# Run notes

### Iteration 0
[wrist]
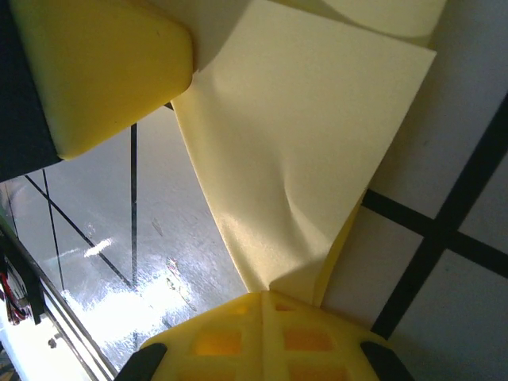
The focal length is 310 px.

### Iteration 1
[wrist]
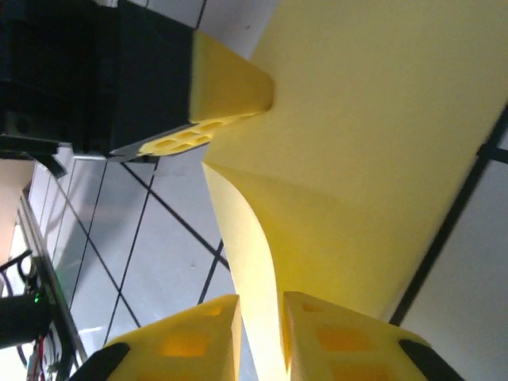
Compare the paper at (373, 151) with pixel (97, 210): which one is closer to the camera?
paper at (373, 151)

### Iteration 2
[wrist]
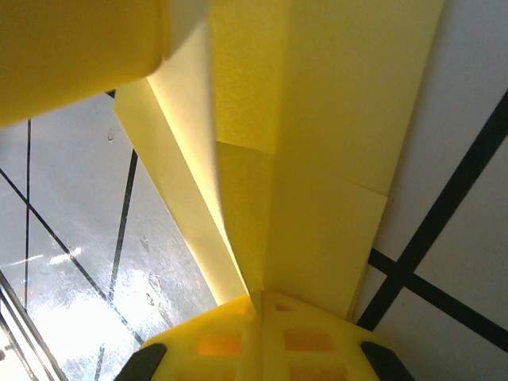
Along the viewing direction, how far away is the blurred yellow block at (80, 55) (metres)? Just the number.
0.043
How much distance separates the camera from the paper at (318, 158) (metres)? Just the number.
0.076
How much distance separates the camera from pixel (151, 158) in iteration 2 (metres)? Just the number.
0.116

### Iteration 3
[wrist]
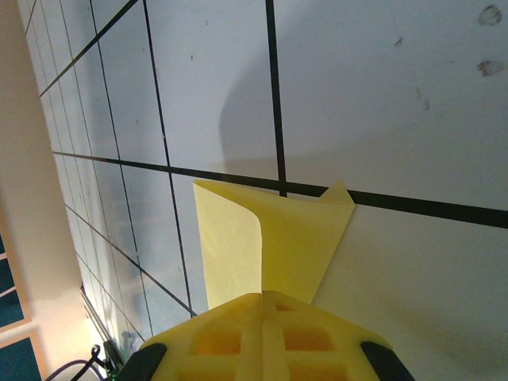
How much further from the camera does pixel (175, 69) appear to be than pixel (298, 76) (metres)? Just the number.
0.061
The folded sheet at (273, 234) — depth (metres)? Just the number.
0.118
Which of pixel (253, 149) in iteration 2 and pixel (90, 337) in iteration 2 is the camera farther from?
pixel (90, 337) in iteration 2
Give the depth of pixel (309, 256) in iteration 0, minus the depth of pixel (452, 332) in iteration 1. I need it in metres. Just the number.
-0.027
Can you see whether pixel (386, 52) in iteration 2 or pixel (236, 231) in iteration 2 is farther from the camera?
pixel (236, 231) in iteration 2
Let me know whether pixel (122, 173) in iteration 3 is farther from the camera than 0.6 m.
no
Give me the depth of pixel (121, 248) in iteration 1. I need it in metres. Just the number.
0.284
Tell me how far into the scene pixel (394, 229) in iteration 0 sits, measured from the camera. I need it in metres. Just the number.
0.063
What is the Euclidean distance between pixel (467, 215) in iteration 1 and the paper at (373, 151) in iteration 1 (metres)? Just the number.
0.041
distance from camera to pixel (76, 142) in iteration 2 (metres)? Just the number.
0.151
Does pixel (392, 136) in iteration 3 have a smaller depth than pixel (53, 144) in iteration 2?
yes
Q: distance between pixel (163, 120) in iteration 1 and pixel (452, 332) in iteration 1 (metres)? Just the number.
0.126
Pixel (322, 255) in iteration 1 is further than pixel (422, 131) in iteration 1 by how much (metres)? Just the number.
0.022
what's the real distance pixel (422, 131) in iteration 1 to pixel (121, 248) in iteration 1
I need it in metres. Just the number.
0.260
